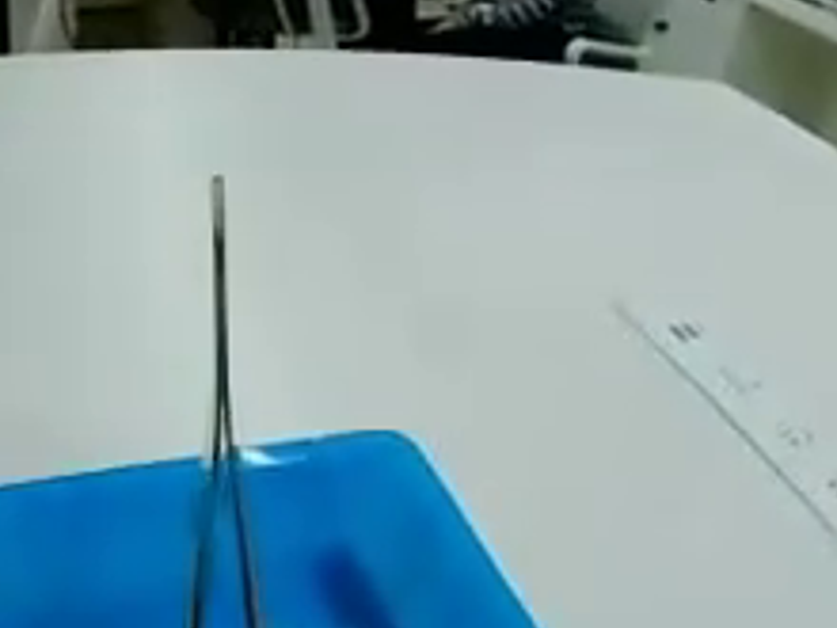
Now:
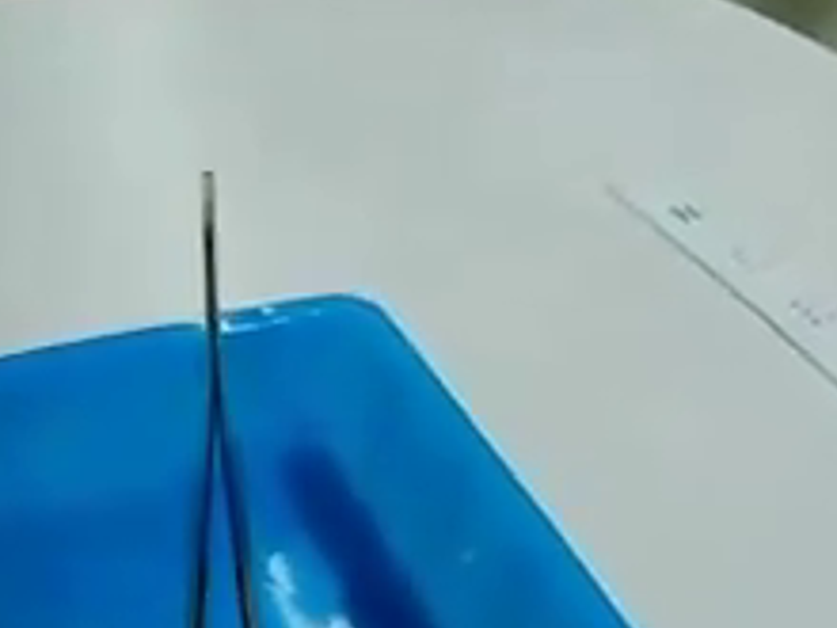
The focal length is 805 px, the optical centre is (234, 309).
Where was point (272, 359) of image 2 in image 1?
[315, 483]
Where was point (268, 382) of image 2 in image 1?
[309, 501]
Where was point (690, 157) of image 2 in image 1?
[695, 273]
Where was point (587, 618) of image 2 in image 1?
out of view
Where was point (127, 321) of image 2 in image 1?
[176, 418]
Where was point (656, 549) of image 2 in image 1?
out of view
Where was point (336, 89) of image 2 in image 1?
[368, 187]
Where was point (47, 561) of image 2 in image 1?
out of view
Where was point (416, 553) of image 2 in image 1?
out of view
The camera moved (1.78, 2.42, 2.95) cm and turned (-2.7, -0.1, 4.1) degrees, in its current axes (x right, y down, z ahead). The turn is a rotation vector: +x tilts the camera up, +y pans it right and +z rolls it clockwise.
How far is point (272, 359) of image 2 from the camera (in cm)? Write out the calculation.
In image 1: (315, 483)
Lens distortion: small
With the camera's turn undone = (315, 483) rotated by (2.7, 0.1, -4.1) degrees = (326, 438)
Shift in y = 438 - 359 = 79 px
Pixels from centre = 438 - 309 = 129 px
Depth = (focal length * move down - pixels from centre * move ahead) / shift = (805 * 2.42 - 129 * 2.95) / 79 = (1948.1 - 380.55) / 79 = 1567.55 / 79 = 19.8 cm
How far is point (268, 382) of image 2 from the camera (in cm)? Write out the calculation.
In image 1: (309, 501)
Lens distortion: small
With the camera's turn undone = (309, 501) rotated by (2.7, 0.1, -4.1) degrees = (322, 456)
Shift in y = 456 - 382 = 74 px
Pixels from centre = 456 - 309 = 147 px
Depth = (focal length * move down - pixels from centre * move ahead) / shift = (805 * 2.42 - 147 * 2.95) / 74 = (1948.1 - 433.65) / 74 = 1514.45 / 74 = 20.5 cm
